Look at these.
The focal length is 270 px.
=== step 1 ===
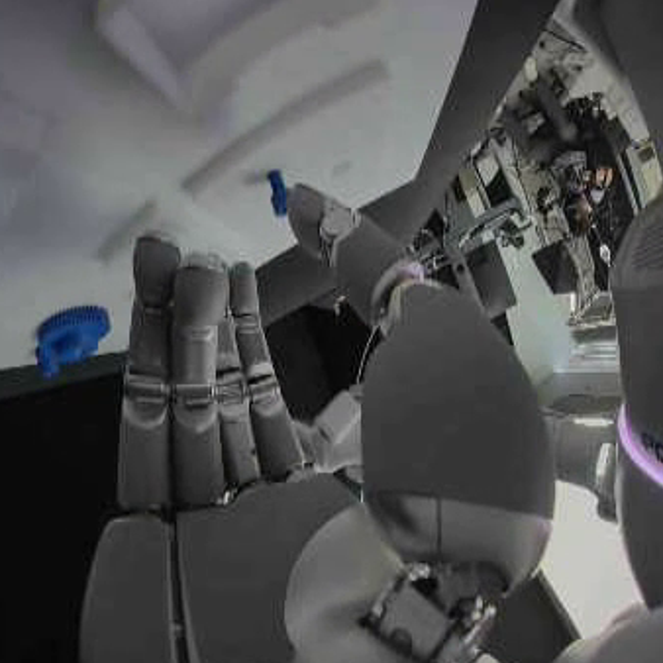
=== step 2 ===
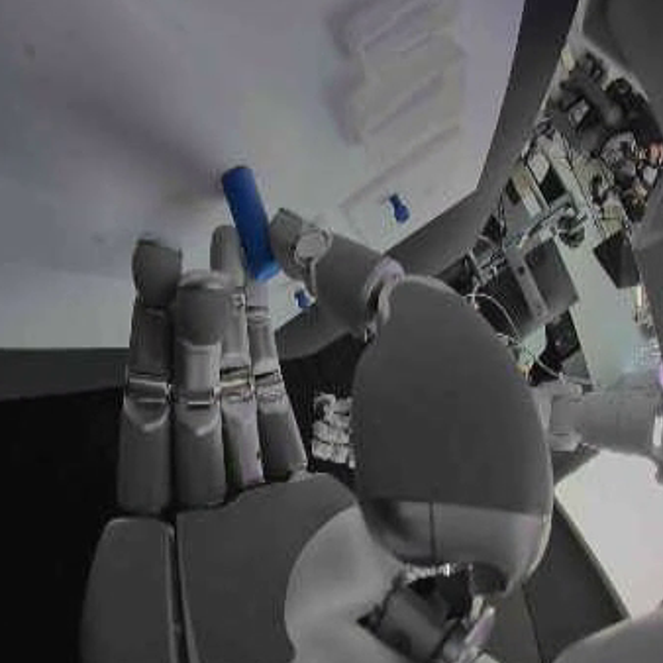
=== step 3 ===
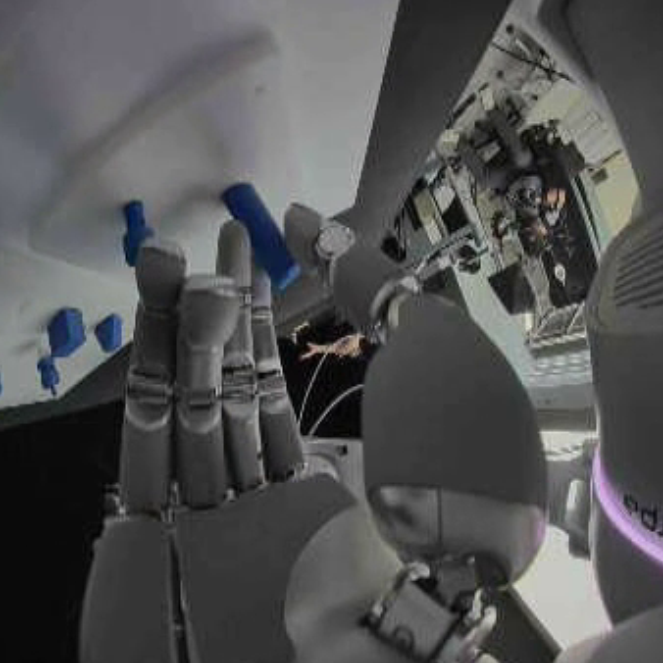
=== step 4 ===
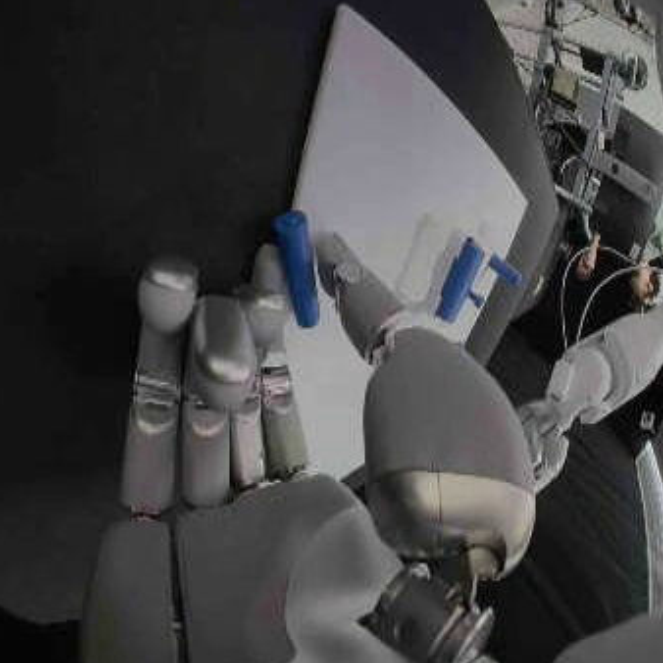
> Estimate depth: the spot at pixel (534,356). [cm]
224.3 cm
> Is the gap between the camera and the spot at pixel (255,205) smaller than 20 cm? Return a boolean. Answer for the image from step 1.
True
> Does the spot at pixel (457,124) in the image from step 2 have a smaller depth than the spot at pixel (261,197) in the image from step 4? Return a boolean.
False
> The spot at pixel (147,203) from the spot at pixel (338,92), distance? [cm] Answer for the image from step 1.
10.2 cm
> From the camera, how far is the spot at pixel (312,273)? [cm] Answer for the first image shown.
43.8 cm
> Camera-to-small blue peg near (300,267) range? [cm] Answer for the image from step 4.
12.4 cm
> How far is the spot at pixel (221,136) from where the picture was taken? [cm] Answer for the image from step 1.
9.5 cm
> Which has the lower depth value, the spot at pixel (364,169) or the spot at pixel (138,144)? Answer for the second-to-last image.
The spot at pixel (138,144)
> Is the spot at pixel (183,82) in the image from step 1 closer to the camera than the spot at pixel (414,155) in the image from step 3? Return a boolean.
True
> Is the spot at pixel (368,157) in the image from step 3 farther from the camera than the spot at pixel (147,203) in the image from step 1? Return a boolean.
True
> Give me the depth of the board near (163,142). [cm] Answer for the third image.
6.9 cm
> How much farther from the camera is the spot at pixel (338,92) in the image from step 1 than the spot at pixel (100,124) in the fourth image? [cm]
4.5 cm
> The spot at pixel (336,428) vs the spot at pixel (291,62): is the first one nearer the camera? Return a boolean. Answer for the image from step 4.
False
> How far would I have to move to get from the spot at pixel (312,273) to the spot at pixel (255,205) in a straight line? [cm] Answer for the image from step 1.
28.4 cm
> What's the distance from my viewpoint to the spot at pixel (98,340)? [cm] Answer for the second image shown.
17.5 cm
